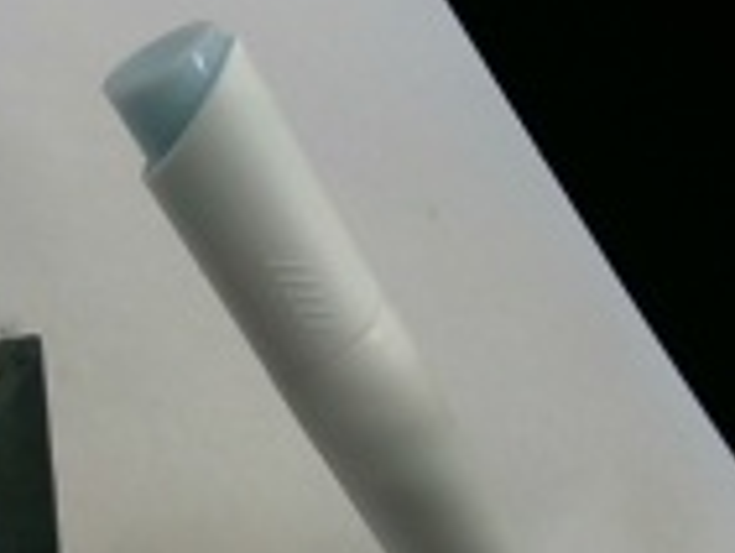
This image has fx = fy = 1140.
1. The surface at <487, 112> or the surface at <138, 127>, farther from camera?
The surface at <487, 112>
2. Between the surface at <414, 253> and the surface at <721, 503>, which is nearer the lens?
The surface at <414, 253>
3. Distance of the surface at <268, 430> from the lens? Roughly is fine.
~27 centimetres
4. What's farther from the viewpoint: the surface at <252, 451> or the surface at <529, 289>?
The surface at <529, 289>
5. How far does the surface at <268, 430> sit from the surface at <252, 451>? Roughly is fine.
~1 centimetre
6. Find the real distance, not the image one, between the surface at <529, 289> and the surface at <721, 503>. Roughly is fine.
~13 centimetres
